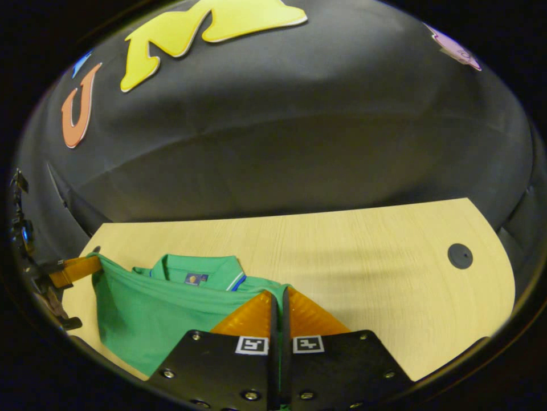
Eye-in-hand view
How far does the camera sit from the surface at <375, 178>? Reply in plain English.
Answer:
25.9 cm, roughly.
How far does the camera sit from the surface at <207, 244>? Reply in plain English.
Answer:
29.9 cm, roughly.
How far does the camera sit from the surface at <389, 214>? Reply in plain English.
Answer:
26.7 cm, roughly.
How far does the camera sit from the surface at <299, 112>? Reply in plain English.
Answer:
20.7 cm, roughly.
